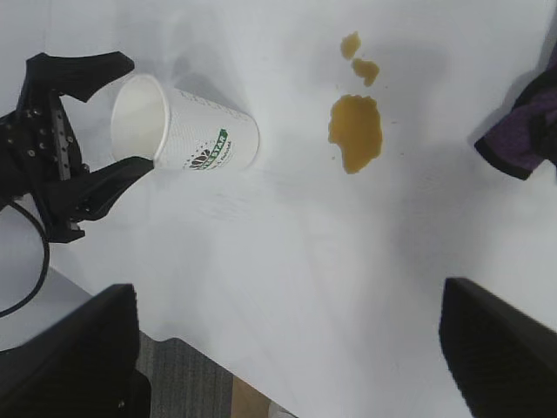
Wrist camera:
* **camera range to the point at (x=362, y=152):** 35.9 cm.
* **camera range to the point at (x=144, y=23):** 55.4 cm.
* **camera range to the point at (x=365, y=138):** 35.8 cm.
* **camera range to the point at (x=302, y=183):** 39.8 cm.
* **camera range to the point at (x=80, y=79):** 36.1 cm.
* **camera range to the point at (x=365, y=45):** 35.7 cm.
